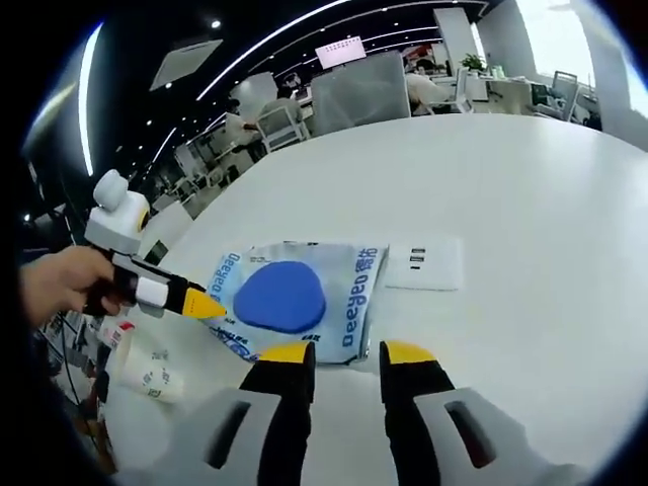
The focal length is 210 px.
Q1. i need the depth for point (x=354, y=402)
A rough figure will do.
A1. 0.12 m

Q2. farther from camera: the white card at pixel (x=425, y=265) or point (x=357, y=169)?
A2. point (x=357, y=169)

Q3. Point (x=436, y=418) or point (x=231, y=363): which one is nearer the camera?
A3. point (x=436, y=418)

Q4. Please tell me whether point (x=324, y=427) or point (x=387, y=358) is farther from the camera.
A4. point (x=324, y=427)

